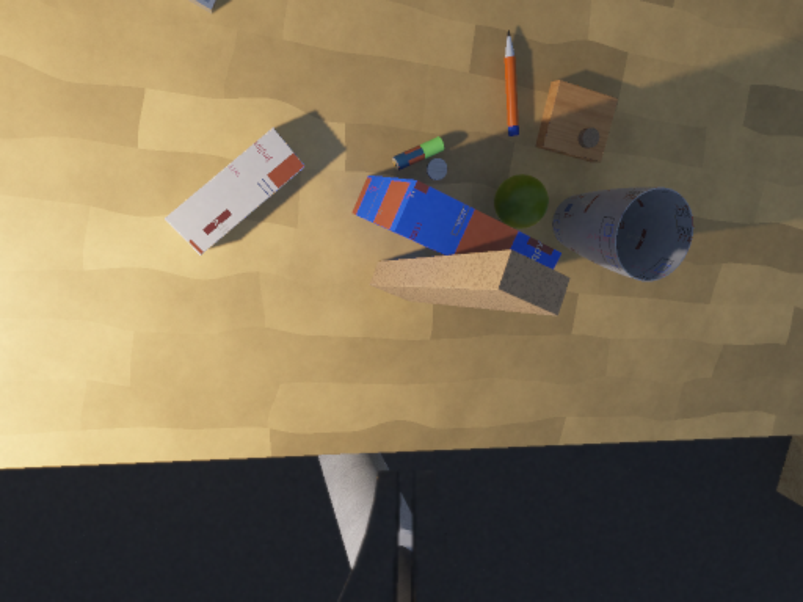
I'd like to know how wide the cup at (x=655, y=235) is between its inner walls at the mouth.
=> 82 millimetres
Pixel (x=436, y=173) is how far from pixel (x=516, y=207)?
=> 86 millimetres
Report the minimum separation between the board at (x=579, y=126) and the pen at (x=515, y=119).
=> 25 millimetres
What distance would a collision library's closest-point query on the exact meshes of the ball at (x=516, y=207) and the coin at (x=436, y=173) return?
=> 53 millimetres
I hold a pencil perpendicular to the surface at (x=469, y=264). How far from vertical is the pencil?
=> 90°
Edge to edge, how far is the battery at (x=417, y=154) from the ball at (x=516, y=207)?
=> 67 millimetres
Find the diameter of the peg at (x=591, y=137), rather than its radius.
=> 20 millimetres
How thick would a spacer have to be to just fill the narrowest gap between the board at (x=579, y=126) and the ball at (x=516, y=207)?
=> 35 millimetres
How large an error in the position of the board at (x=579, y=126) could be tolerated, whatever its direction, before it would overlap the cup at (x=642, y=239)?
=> 33 millimetres
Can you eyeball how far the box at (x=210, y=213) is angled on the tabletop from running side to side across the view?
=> 39°
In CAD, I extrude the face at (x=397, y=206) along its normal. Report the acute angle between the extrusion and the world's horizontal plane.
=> 1°
